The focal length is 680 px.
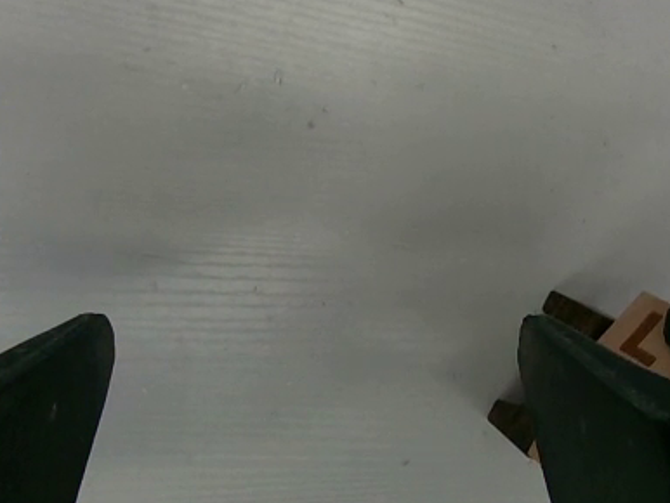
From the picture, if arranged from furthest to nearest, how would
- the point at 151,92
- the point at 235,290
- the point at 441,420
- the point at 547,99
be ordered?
the point at 441,420, the point at 547,99, the point at 235,290, the point at 151,92

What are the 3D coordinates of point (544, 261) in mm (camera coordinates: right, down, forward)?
(83, 4, 266)

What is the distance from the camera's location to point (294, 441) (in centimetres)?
24.9

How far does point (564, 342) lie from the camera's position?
12.3 centimetres

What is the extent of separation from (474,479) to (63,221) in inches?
7.60

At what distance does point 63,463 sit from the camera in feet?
0.412

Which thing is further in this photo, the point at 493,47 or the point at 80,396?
the point at 493,47

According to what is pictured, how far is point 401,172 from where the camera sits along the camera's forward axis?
9.29 inches

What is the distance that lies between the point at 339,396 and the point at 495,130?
0.370ft

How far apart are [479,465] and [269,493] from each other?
9.1 cm

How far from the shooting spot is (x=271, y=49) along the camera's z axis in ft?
0.691

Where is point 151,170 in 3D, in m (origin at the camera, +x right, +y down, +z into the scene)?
(-0.056, -0.025, 0.208)

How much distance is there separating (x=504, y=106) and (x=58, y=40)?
0.149 metres

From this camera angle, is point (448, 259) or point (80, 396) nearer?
point (80, 396)

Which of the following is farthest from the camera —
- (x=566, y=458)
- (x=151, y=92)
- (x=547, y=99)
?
(x=547, y=99)

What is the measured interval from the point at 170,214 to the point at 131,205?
1.2cm

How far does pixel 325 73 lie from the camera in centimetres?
21.8

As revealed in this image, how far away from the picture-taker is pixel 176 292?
0.723 ft

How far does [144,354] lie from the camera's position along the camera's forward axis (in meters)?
0.223

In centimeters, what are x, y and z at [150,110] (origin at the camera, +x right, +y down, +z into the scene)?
(-5.5, -4.2, 20.4)

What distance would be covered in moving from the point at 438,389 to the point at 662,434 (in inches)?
7.26

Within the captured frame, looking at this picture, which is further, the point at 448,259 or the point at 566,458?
the point at 448,259

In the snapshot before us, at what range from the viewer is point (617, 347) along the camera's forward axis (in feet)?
0.780
